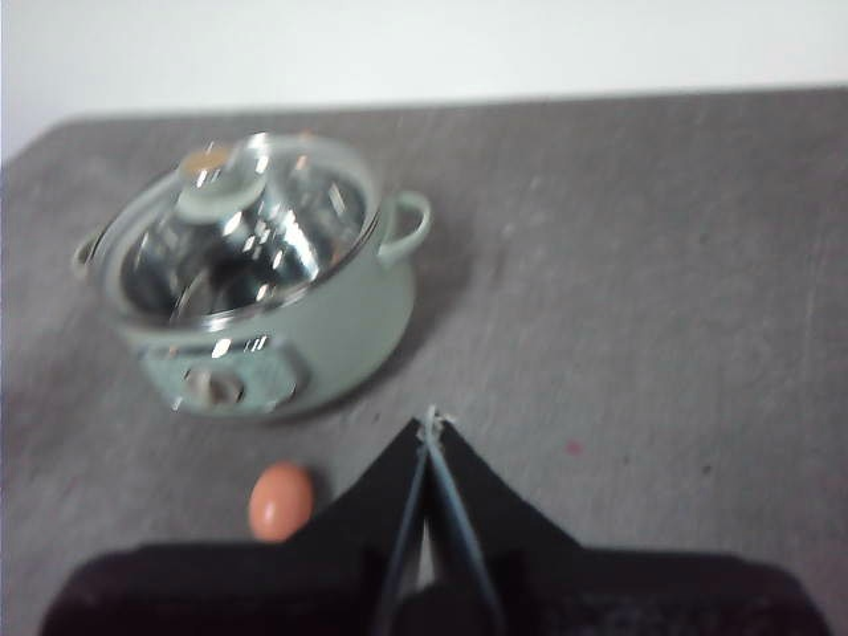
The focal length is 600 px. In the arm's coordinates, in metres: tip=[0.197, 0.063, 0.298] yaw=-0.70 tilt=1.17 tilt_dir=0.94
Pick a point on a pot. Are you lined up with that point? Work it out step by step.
Pot: at (265, 312)
Going straight down, the gripper lands: below the picture
Gap right in the picture ~ -0.138 m
Gap up in the picture ~ 0.213 m
Picture right, in the arm's axes = (cos(yaw), sin(yaw)) = (cos(-0.70), sin(-0.70)) = (0.765, -0.644)
Picture up, in the arm's axes = (-sin(yaw), cos(yaw)) = (0.644, 0.765)
Move = gap right * picture right + gap up * picture up = -0.138 * (0.765, -0.644) + 0.213 * (0.644, 0.765) = (0.032, 0.252) m
Target = tip + move = (0.197, 0.063) + (0.032, 0.252) = (0.229, 0.315) m
Length of the move = sqrt(0.032**2 + 0.252**2) = 0.254 m
Lined up (within 0.02 m)? 0.254 >= 0.02, so no
